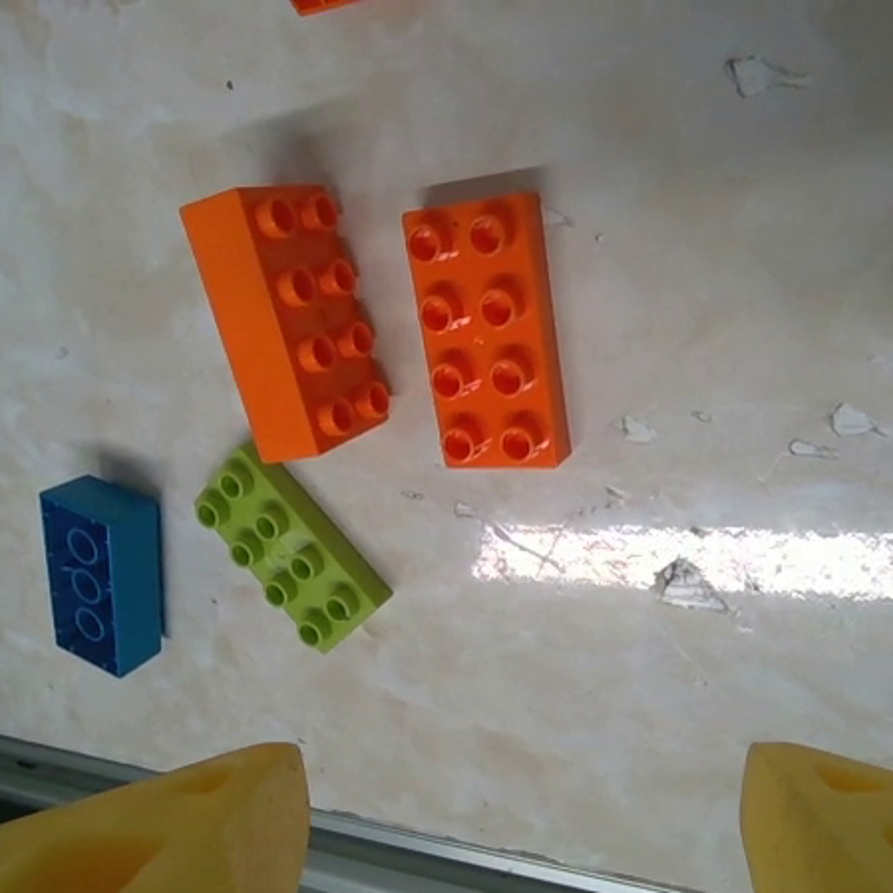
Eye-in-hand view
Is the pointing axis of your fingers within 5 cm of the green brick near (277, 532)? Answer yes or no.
no
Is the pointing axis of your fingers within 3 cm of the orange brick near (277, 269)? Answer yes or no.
no
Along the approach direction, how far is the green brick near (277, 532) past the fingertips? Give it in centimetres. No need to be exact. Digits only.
13
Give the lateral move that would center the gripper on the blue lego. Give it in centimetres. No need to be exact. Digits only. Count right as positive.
-14
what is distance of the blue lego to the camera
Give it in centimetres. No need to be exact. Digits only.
25
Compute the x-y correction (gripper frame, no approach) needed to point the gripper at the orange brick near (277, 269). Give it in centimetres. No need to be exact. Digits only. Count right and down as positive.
[-6, -4]
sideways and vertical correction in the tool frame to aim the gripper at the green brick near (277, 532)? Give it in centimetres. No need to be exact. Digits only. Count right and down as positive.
[-7, 4]
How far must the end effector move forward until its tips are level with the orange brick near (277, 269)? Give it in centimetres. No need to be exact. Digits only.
12
